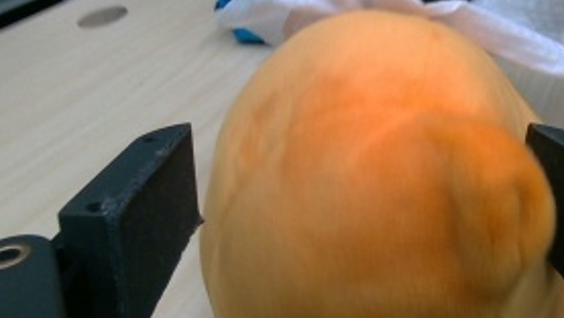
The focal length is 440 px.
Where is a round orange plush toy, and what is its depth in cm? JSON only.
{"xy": [379, 227], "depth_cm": 7.3}
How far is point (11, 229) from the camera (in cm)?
23.0
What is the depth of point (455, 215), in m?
0.073
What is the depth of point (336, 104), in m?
0.086
